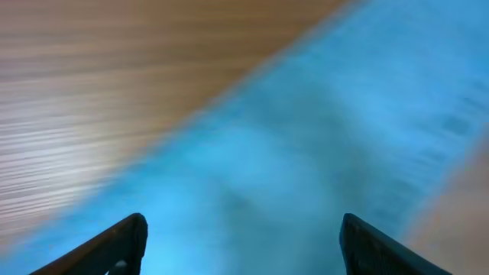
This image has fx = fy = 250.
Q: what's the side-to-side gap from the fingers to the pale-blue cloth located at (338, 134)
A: 7.7 centimeters to the right
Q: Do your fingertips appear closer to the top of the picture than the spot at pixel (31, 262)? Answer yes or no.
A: Yes
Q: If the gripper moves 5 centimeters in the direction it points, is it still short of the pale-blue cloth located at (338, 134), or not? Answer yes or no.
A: Yes
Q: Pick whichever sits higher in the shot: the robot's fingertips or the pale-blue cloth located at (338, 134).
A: The pale-blue cloth located at (338, 134)
